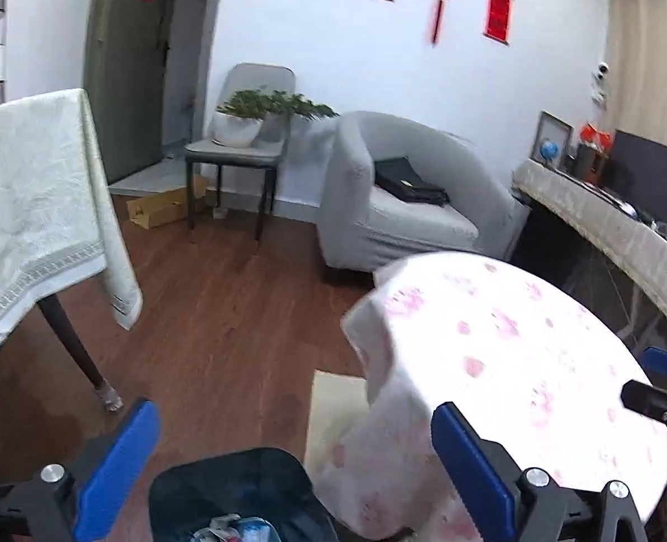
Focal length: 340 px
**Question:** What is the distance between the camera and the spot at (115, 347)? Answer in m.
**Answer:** 0.845 metres

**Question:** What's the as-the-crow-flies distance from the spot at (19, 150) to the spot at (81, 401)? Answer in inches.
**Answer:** 26.9 inches

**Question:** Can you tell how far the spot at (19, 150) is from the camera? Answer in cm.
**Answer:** 26.1 centimetres

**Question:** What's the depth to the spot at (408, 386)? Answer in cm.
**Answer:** 28.0 centimetres

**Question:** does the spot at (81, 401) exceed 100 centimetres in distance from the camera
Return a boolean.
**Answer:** False

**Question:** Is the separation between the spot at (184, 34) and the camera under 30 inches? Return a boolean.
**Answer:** False

